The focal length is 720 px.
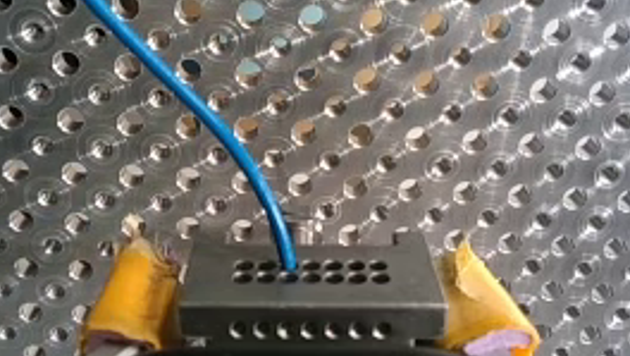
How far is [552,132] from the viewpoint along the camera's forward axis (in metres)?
0.256

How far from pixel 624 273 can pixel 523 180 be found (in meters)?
0.060

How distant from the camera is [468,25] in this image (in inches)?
9.37

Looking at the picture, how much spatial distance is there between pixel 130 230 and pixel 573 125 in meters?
0.164

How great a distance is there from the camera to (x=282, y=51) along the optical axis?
23.9 cm

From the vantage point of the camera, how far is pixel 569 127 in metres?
0.256

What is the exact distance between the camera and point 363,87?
0.804 feet

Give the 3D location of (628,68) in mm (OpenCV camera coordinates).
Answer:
(106, -37, 247)

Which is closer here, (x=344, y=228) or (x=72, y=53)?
(x=72, y=53)

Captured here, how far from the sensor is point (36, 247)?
264mm

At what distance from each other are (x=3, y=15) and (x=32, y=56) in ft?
0.050

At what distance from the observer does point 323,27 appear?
236 millimetres

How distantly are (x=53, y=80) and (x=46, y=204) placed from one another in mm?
48

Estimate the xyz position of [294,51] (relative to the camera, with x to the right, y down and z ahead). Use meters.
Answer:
(-0.007, -0.042, 0.238)

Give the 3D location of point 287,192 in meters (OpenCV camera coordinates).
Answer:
(-0.010, 0.005, 0.261)

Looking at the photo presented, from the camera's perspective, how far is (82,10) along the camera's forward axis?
229 millimetres

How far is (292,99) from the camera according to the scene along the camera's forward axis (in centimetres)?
24.5

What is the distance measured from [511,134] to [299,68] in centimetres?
7.9

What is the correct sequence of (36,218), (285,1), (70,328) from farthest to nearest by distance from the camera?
(70,328) > (36,218) > (285,1)

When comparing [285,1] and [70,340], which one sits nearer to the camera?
[285,1]

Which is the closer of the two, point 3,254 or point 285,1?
point 285,1

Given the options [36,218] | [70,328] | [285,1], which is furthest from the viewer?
[70,328]
